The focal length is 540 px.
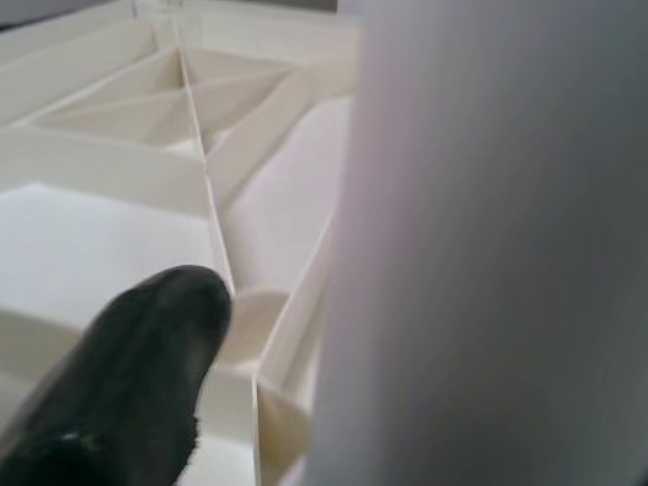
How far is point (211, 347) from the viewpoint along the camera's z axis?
8.4cm

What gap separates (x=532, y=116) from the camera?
0.049 m

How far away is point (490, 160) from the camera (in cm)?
4.8

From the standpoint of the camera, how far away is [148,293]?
79mm

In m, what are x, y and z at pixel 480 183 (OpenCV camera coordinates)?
(0.014, -0.005, 0.048)

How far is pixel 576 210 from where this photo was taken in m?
0.051

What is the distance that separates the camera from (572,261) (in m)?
0.053

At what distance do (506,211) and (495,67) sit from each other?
0.017 metres

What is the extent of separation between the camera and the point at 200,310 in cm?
8.3

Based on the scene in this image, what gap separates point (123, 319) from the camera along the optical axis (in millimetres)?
71

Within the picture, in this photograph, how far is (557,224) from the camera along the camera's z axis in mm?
52

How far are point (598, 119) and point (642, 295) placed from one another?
0.065 feet

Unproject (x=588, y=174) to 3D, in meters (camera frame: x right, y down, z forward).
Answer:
(0.025, -0.006, 0.049)

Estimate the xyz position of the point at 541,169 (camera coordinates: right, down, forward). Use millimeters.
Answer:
(21, -7, 50)

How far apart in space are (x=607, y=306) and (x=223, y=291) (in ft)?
0.195
